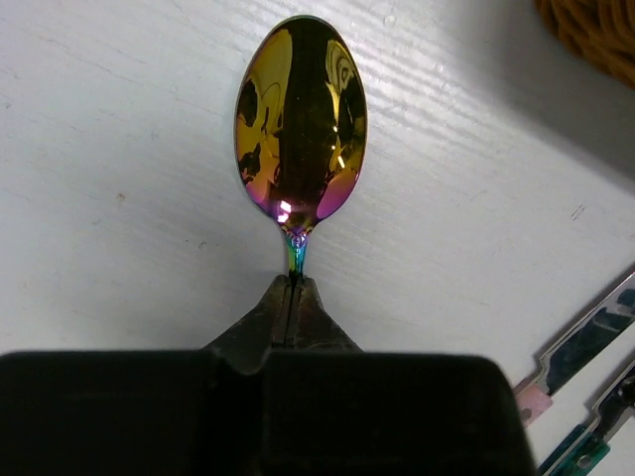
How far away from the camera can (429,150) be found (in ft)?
0.463

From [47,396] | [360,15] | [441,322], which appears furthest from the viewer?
[441,322]

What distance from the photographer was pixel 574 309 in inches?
6.27

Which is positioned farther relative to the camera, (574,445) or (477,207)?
(574,445)

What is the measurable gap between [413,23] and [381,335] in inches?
4.56

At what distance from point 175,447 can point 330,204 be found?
107 millimetres

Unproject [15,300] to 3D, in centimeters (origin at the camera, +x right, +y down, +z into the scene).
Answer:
(-11.4, 2.3, 14.9)

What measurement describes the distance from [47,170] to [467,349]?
0.176 m

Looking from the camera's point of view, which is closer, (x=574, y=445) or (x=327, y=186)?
(x=327, y=186)

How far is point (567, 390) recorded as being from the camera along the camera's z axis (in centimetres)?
16.8

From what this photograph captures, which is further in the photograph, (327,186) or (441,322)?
(441,322)

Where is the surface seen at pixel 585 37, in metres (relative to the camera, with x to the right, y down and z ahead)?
(0.085, -0.063, 0.119)

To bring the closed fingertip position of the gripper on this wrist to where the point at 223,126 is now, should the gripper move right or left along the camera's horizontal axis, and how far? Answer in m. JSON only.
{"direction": "left", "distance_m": 0.025}

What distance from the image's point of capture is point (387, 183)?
0.471 ft

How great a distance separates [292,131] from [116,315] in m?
0.099

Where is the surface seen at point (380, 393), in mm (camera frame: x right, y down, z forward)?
(6, 13, 32)

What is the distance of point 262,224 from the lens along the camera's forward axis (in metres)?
0.145

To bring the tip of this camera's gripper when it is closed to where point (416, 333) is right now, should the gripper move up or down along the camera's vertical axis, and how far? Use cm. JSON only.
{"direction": "down", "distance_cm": 2.1}

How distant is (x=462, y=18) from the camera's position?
0.131 meters

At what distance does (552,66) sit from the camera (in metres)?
0.136

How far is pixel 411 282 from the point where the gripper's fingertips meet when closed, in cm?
4.5

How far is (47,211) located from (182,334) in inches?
2.65

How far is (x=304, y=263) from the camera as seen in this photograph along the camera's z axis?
0.150m

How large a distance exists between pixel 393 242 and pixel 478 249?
0.034 meters

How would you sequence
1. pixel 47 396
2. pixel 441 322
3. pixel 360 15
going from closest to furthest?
pixel 47 396, pixel 360 15, pixel 441 322

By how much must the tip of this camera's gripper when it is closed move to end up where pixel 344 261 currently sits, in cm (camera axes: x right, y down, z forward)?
(1.9, -0.9, 0.1)

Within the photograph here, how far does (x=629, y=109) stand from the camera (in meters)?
0.141
